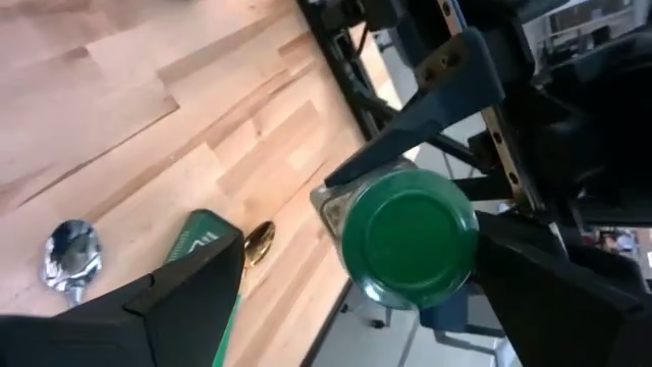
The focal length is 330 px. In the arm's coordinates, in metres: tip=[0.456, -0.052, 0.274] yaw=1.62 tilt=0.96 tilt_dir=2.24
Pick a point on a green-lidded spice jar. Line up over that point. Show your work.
Green-lidded spice jar: at (399, 219)
Going straight down, the gripper lands at: (359, 244)
Error right in the image: about -0.001 m
Error up in the image: about 0.008 m
Image right, in the arm's axes = (cos(yaw), sin(yaw)) = (cos(1.62), sin(1.62)) = (-0.049, 0.999)
Image up, in the arm's axes = (-sin(yaw), cos(yaw)) = (-0.999, -0.049)
Move = error right * image right + error up * image up = -0.001 * (-0.049, 0.999) + 0.008 * (-0.999, -0.049) = (-0.008, -0.001) m
New position = tip + move = (0.456, -0.052) + (-0.008, -0.001) = (0.448, -0.053) m
Distance to move = sqrt((-0.008)^2 + (-0.001)^2) = 0.008 m
Lined up already (within 0.02 m)? 0.008 < 0.02, so yes
